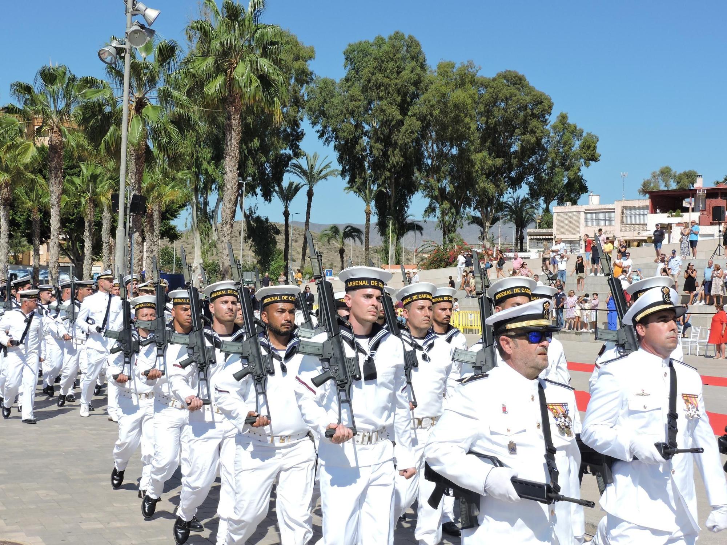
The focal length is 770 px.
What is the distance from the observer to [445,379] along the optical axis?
24.5 ft

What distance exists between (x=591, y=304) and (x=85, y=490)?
20.9 meters

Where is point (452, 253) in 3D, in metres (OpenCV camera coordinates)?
(4.79, -1.01, 41.59)

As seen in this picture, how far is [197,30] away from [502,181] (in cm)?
3039

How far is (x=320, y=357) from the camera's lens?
211 inches

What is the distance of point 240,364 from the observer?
260 inches

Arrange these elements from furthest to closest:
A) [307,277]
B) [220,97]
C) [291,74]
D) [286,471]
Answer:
[307,277]
[291,74]
[220,97]
[286,471]

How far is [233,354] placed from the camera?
6.64m

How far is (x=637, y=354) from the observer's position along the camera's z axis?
4.73 m

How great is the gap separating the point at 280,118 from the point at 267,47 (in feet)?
7.98

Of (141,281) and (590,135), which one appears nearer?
(141,281)

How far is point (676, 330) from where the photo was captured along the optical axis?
4.75m

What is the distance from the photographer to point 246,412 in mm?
6277

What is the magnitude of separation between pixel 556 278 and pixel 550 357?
22.7 m

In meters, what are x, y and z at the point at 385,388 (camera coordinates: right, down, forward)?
(0.16, 0.83, 5.50)

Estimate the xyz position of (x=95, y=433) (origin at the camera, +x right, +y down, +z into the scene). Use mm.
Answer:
(-4280, 2577, 12344)

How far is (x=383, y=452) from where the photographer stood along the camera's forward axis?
5.39 metres

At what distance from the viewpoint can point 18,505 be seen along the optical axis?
26.3 ft

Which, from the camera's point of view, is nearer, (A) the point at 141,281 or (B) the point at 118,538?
(B) the point at 118,538

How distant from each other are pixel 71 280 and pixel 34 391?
12.6 feet

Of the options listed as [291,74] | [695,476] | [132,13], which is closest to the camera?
[695,476]

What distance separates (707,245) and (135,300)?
31.4 m

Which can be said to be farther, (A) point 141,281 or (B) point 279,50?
(B) point 279,50
